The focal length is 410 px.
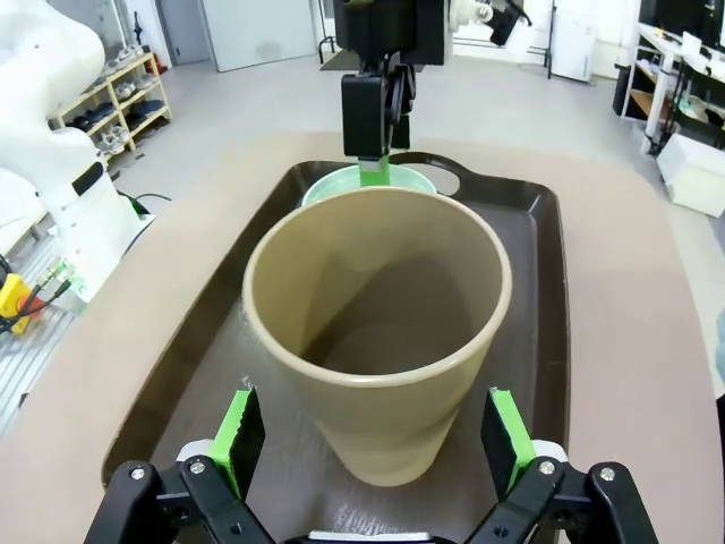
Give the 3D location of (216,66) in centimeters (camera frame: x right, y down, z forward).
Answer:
(-153.8, -220.0, 358.6)

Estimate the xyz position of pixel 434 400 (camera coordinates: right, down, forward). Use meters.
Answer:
(0.020, 0.035, 0.117)

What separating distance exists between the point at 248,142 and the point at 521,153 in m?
0.38

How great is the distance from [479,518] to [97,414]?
0.982ft

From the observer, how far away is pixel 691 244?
5.049ft

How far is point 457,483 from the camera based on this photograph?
0.23 metres

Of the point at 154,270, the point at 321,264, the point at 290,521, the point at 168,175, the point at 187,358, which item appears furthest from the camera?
the point at 168,175

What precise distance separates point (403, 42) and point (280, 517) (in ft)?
1.07

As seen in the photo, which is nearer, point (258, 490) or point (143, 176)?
point (258, 490)

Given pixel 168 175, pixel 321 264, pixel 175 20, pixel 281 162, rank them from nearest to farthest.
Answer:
1. pixel 321 264
2. pixel 281 162
3. pixel 168 175
4. pixel 175 20

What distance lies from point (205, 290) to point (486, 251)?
0.25 meters

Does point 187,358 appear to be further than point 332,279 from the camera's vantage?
Yes

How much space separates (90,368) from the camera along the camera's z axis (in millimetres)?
308

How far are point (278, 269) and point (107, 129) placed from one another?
302.2 cm

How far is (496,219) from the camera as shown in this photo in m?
0.40

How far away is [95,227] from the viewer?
499 millimetres

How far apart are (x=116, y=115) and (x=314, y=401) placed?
3.11 m

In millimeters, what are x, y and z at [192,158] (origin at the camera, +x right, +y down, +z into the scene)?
(-1113, -787, 2356)

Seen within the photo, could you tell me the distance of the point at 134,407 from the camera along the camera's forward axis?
9.74 inches

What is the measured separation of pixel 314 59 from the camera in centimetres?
351.4

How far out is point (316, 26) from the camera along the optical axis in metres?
3.35

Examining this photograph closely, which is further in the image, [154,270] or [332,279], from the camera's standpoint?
[154,270]

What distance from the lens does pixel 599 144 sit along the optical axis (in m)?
2.14
